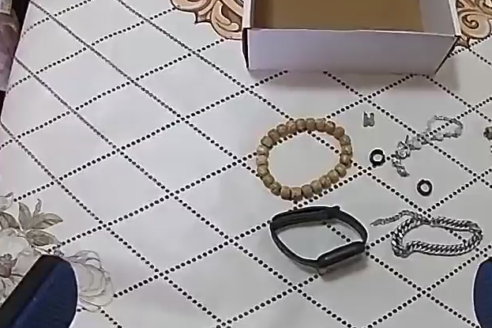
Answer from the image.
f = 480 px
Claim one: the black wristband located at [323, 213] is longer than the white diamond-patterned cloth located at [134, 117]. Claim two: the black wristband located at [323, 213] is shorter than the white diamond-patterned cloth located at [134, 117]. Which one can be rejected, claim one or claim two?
Claim one
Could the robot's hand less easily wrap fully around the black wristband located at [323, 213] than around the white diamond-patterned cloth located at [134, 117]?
No
